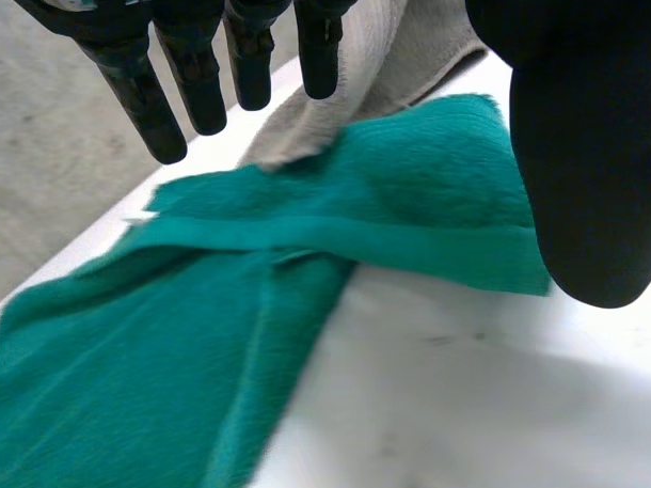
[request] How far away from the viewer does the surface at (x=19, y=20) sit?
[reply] about 23.9 in
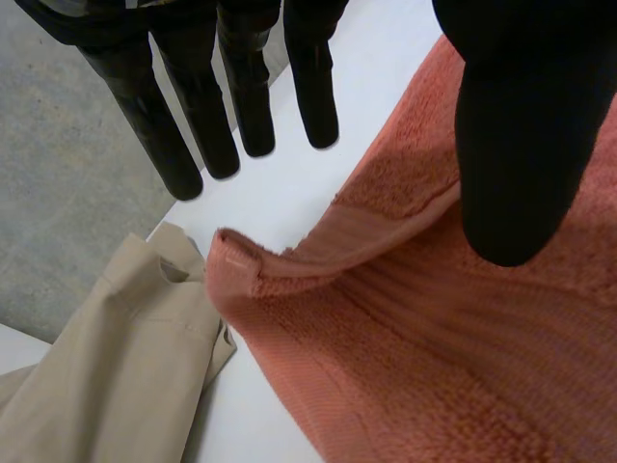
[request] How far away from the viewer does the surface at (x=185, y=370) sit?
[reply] about 7.9 in
